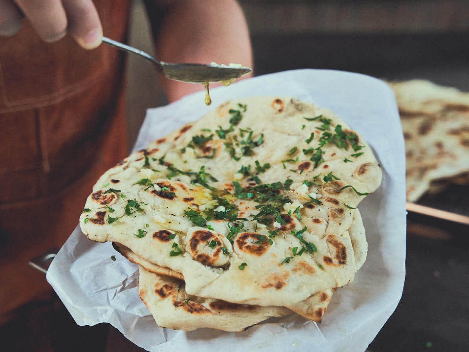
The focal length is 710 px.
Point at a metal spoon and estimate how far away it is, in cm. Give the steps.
Location: (185, 69)
Edge pixels: (102, 41), (250, 72)
Size in pixels = sqrt((250 - 102)^2 + (72 - 41)^2) = 151 px
Actual size ≈ 11.0 cm
Depth = focal length * actual size / size in pixels = 710 * 11.0 / 151 = 51.7 cm
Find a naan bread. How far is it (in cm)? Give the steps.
Location: (237, 195)
Edge pixels: (82, 214), (375, 189)
Size in pixels = sqrt((375 - 82)^2 + (214 - 189)^2) = 294 px
Actual size ≈ 21.2 cm
Depth = focal length * actual size / size in pixels = 710 * 21.2 / 294 = 51.2 cm
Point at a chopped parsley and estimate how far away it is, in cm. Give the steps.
Location: (354, 190)
Edge pixels: (342, 187), (368, 194)
Size in pixels = sqrt((368 - 342)^2 + (194 - 187)^2) = 27 px
Actual size ≈ 2.0 cm
Depth = focal length * actual size / size in pixels = 710 * 2.0 / 27 = 52.6 cm
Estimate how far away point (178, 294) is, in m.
0.46
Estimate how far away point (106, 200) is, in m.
0.50
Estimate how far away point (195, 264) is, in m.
0.46
